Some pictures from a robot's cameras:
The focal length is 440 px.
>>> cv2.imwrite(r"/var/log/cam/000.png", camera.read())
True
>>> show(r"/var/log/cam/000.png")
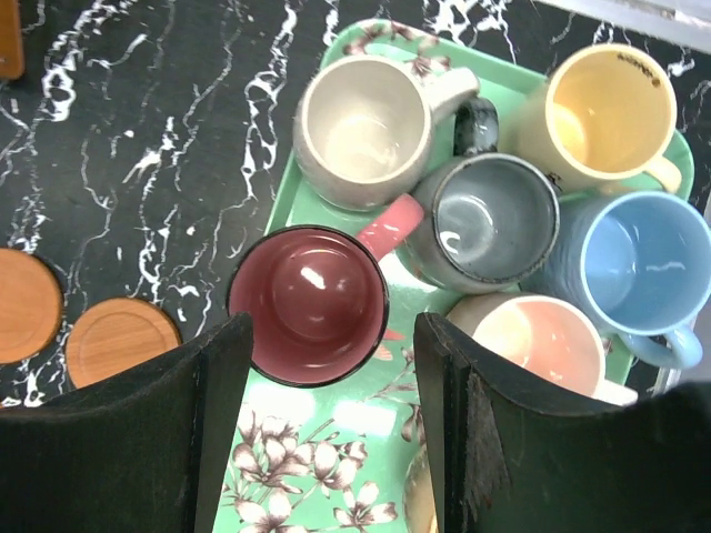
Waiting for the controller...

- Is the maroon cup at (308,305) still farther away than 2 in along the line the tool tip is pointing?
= Yep.
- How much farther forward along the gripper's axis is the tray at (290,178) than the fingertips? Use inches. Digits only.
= 7.3
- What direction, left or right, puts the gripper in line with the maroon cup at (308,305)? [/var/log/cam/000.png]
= left
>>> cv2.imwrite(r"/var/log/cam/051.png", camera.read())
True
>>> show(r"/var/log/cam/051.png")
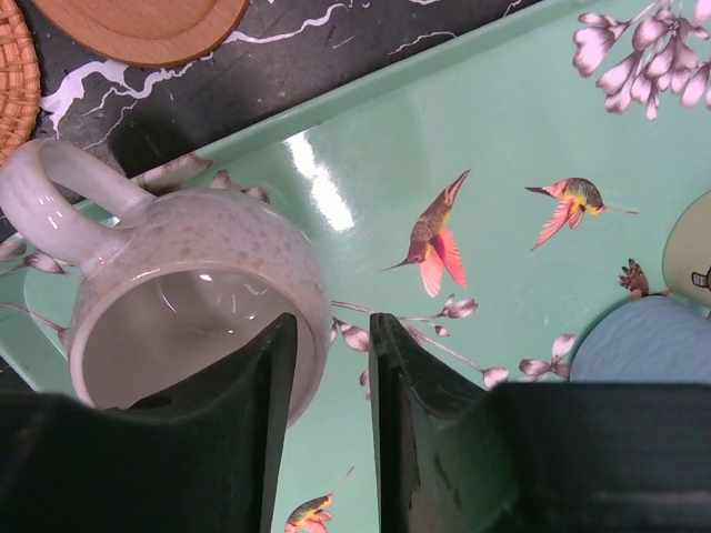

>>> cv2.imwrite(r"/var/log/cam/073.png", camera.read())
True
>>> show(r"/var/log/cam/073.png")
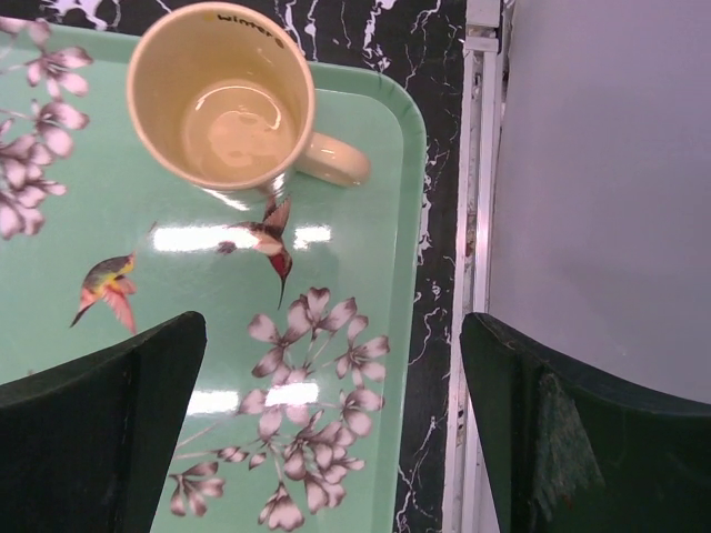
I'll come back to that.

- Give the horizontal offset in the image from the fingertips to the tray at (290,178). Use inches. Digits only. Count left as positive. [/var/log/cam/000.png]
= 1.5
